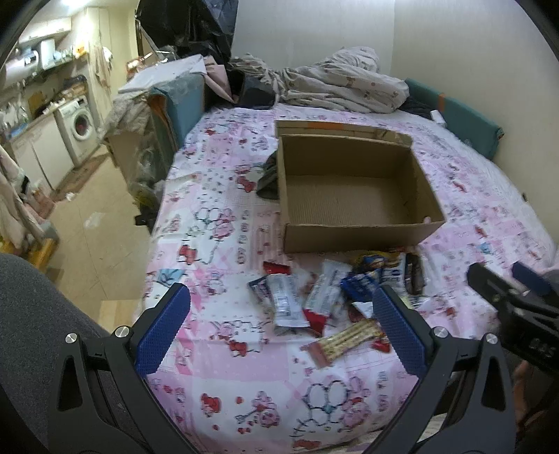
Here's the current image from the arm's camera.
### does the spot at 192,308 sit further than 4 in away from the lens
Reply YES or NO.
YES.

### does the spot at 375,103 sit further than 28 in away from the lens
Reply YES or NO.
YES.

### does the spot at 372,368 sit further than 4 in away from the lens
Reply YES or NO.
YES.

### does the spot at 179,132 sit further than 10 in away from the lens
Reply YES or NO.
YES.

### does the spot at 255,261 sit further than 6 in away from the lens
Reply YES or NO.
YES.

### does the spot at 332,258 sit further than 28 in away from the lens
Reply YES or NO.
NO.

